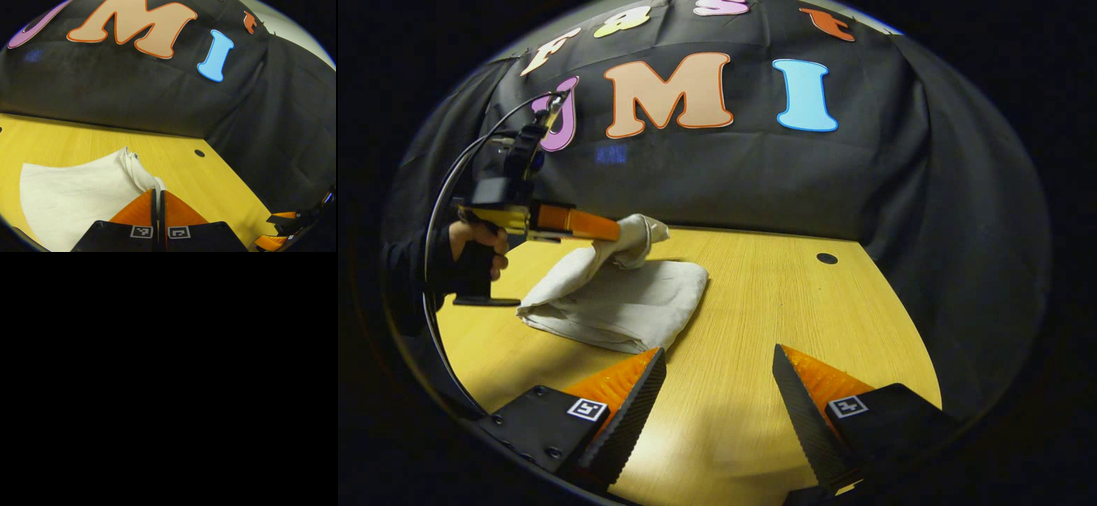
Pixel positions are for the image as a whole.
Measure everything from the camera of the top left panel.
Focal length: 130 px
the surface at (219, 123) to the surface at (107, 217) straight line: 67 cm
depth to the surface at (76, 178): 20 cm
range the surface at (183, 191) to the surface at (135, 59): 45 cm
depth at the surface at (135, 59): 32 cm
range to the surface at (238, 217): 27 cm
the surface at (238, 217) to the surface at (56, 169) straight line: 53 cm
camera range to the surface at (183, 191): 32 cm
